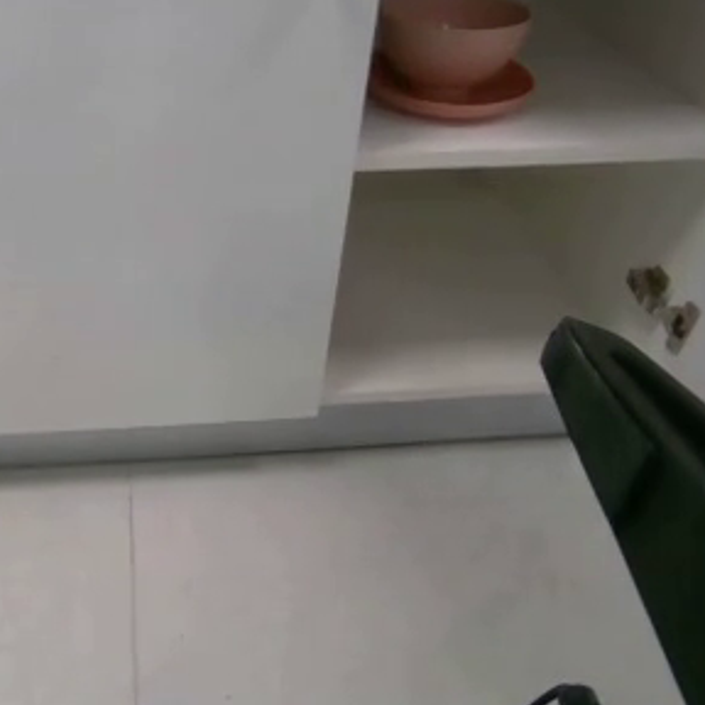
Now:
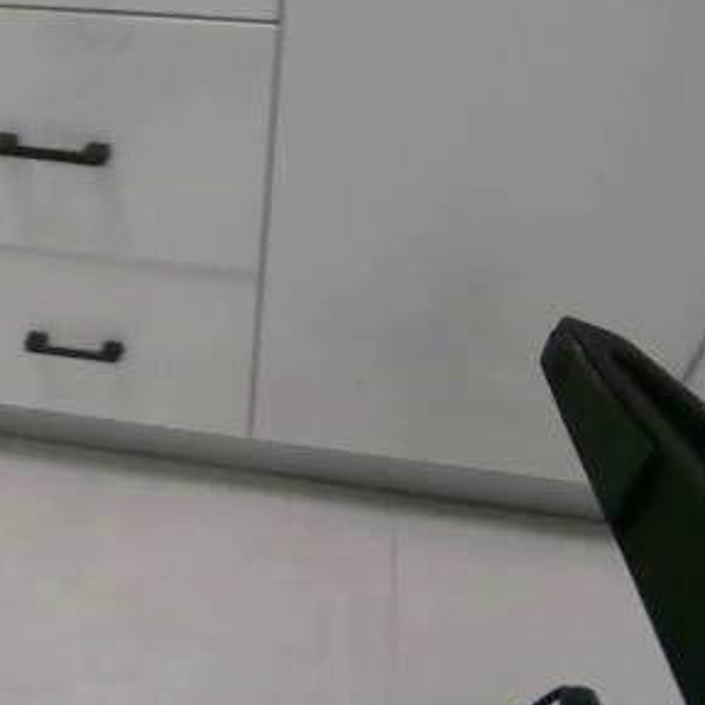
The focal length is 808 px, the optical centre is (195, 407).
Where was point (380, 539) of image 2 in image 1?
[115, 513]
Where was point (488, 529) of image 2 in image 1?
[217, 484]
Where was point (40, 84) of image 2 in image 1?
out of view
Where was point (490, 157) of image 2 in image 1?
[100, 131]
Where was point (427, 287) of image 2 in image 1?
[82, 263]
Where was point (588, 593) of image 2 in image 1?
[309, 524]
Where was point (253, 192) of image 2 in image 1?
out of view
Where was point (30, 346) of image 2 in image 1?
out of view
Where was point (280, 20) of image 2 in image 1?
out of view
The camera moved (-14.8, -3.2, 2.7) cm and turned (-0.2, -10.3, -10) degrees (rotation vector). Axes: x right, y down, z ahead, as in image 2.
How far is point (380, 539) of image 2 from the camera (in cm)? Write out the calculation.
In image 1: (115, 513)
Lens distortion: small
With the camera's turn undone = (115, 513) rotated by (0.2, 10.3, 10) degrees = (243, 507)
Parallax in x = 243 - 380 = -137 px
Pixels from centre = 243 - 195 = 48 px
Depth = (focal length · move right - pixels from centre · move ahead) / parallax = (808 · (-14.8) - 48 · 2.7) / (-137) = (-11958.4 - 129.6) / (-137) = -12088 / (-137) = 88.2 cm
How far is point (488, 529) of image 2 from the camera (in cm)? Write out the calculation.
In image 1: (217, 484)
Lens distortion: small
With the camera's turn undone = (217, 484) rotated by (0.2, 10.3, 10) degrees = (350, 498)
Parallax in x = 350 - 488 = -138 px
Pixels from centre = 350 - 195 = 155 px
Depth = (focal length · move right - pixels from centre · move ahead) / parallax = (808 · (-14.8) - 155 · 2.7) / (-138) = (-11958.4 - 418.5) / (-138) = -12376.9 / (-138) = 89.7 cm
